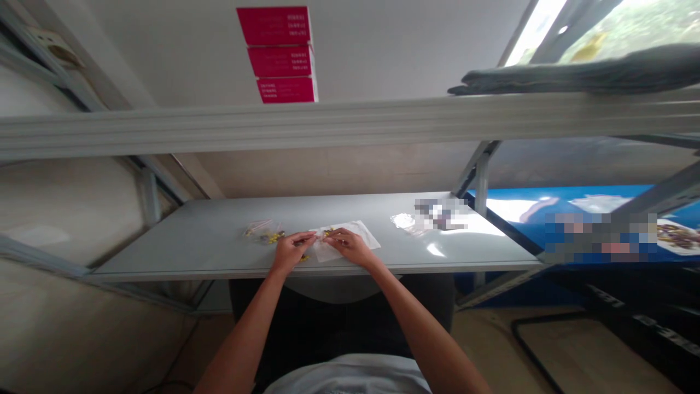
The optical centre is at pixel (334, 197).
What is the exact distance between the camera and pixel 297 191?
3.372 feet

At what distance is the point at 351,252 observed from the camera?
1.308 feet

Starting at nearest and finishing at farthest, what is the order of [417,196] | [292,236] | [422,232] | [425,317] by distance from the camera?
[425,317] < [292,236] < [422,232] < [417,196]

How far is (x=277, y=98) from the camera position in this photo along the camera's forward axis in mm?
349

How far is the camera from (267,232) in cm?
52.7

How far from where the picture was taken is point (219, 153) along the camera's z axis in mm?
796

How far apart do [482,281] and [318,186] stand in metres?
0.88

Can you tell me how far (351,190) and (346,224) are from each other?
555mm

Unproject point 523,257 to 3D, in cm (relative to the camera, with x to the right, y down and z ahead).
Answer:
(46.7, 19.6, 43.1)

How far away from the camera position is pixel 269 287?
35.3cm

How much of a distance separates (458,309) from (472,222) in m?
0.55

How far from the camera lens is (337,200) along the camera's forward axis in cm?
68.0

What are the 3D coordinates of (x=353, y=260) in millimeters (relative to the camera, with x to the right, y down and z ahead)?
(44, 188, 395)

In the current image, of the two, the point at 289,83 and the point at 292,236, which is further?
the point at 292,236

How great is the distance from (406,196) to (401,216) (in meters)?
0.14

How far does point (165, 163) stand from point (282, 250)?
694mm

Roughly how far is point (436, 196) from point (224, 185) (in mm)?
999

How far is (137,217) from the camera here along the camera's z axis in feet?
2.06

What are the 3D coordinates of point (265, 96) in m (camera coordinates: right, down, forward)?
(-0.136, -0.271, 0.348)

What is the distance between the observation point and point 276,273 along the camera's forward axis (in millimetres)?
366

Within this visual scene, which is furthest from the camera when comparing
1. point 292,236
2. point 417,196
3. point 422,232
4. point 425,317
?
point 417,196

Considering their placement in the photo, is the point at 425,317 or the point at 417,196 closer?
the point at 425,317
